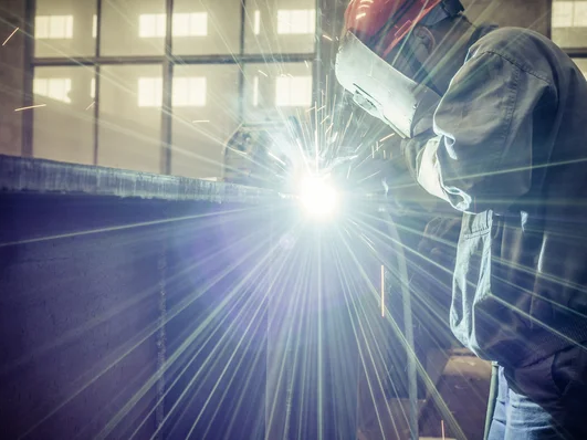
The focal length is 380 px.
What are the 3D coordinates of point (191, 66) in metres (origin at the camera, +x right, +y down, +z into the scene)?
(-1.31, -1.98, 4.95)

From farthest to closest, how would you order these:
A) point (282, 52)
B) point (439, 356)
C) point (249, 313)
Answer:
point (282, 52) > point (439, 356) > point (249, 313)

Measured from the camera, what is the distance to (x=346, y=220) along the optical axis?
1835 mm

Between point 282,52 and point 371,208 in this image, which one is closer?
point 371,208

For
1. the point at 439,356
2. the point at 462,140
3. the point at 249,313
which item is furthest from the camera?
the point at 439,356

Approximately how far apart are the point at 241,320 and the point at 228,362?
19cm

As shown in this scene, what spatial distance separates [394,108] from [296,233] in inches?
30.5

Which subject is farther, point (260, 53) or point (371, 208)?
point (260, 53)

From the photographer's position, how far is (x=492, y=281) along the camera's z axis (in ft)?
3.20

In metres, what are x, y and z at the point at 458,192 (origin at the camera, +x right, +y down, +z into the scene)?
(0.44, -0.07, 1.00)

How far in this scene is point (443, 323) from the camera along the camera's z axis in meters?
3.17

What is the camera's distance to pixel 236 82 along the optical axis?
4923mm

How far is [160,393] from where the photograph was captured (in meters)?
1.02

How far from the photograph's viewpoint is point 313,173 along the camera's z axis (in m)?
2.16

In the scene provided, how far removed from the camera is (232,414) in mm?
1404

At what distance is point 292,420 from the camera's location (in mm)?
1629

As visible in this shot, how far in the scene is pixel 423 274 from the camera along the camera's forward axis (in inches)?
114

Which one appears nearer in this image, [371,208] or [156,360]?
[156,360]

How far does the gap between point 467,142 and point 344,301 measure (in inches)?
38.5

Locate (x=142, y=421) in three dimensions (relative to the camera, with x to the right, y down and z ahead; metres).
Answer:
(-0.38, 0.50, 0.95)

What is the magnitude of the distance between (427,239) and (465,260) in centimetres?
164

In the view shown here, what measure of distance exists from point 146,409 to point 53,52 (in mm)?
5890

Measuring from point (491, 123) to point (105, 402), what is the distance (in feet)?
3.42
